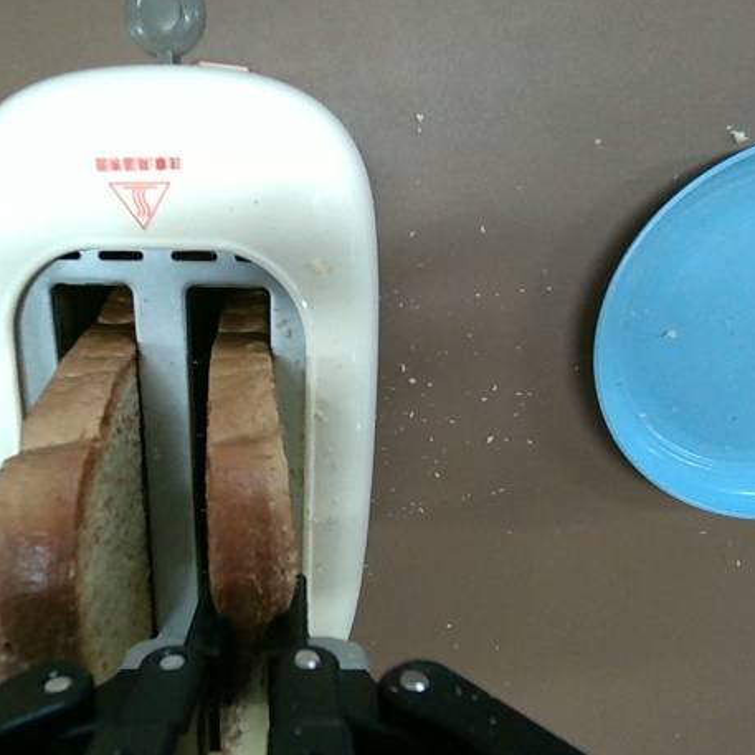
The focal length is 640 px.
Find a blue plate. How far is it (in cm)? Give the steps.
Pixel: (719, 327)
Edge pixels: (705, 170), (705, 509)
Size in the image = 509 - 170 = 339 px
Actual size ≈ 17.6 cm
Distance from the camera = focal length · actual size / size in the image = 640 · 17.6 / 339 = 33.2 cm
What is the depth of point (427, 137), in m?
0.320
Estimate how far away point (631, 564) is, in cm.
38.0
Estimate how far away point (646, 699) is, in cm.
40.8
